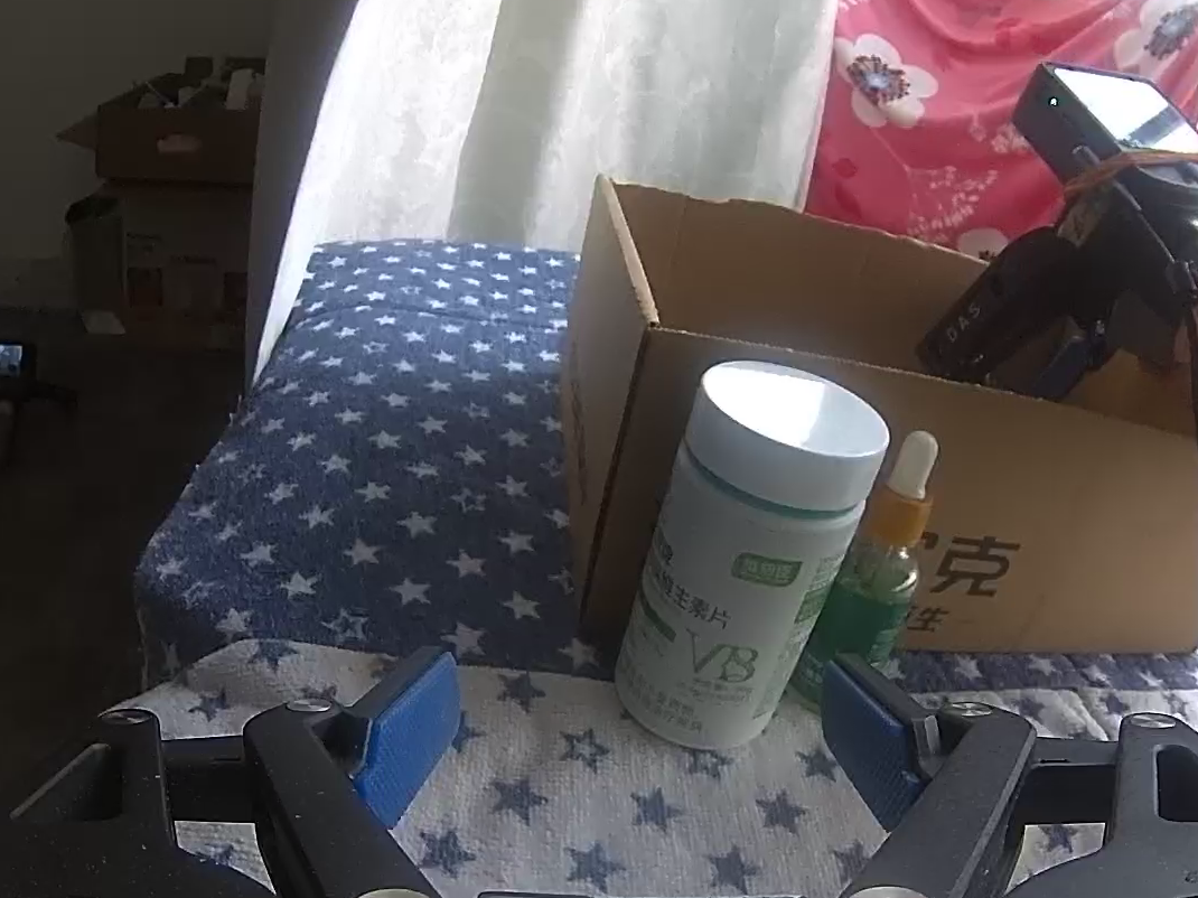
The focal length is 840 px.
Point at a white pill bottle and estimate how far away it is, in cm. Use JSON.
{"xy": [779, 457], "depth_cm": 19.6}
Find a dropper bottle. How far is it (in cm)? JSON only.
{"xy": [878, 579], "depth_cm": 25.1}
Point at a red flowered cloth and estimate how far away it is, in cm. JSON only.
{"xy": [953, 8], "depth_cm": 146.9}
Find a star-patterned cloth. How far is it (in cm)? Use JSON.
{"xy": [381, 497], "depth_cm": 31.8}
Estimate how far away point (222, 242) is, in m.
1.24
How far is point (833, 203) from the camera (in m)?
1.55
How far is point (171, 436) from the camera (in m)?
1.12
